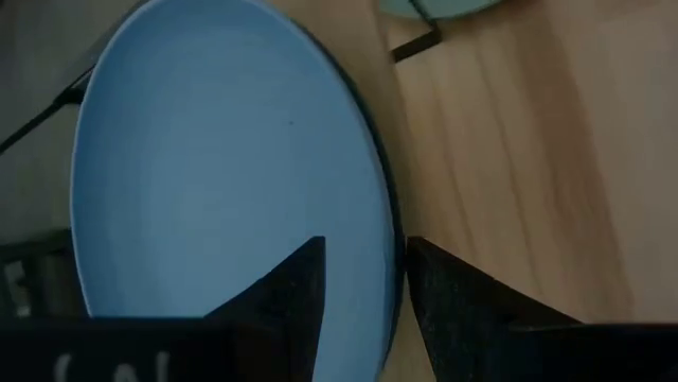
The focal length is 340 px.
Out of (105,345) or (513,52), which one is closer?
(105,345)

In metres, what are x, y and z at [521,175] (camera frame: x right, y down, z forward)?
(0.131, -0.014, 0.248)

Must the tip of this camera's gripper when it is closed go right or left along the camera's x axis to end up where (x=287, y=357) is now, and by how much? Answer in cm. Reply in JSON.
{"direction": "left", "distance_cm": 1.9}

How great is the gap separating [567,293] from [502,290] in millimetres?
217

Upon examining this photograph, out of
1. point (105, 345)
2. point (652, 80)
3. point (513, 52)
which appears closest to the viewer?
point (105, 345)

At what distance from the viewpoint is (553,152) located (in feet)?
0.78

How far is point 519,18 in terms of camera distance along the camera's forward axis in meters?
0.24

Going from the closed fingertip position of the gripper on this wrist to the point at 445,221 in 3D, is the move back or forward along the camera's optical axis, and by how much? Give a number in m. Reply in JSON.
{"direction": "forward", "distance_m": 0.168}

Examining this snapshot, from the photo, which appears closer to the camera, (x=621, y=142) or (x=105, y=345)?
(x=105, y=345)

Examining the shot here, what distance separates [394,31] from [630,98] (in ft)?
0.57

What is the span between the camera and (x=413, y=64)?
11.04 inches

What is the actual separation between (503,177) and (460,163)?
33mm

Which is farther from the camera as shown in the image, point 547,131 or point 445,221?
point 445,221

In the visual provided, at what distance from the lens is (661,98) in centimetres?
20.8

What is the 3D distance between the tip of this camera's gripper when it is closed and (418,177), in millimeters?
188

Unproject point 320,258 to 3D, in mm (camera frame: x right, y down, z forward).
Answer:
(-6, 17, 92)

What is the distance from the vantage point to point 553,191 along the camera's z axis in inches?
9.41

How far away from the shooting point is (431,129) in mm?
277

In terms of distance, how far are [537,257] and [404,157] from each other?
0.13m

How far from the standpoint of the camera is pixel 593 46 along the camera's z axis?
0.726 feet

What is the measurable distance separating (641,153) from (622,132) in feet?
0.06

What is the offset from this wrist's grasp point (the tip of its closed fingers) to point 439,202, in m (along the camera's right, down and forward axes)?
(0.069, -0.013, 0.170)

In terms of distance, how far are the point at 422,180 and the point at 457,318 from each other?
21.9 centimetres

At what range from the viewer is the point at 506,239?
0.26 m

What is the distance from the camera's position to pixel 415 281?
9.7cm

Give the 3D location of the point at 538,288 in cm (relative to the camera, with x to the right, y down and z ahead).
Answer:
(14.4, 6.8, 24.8)

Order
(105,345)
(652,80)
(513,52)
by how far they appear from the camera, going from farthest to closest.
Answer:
(513,52) > (652,80) > (105,345)
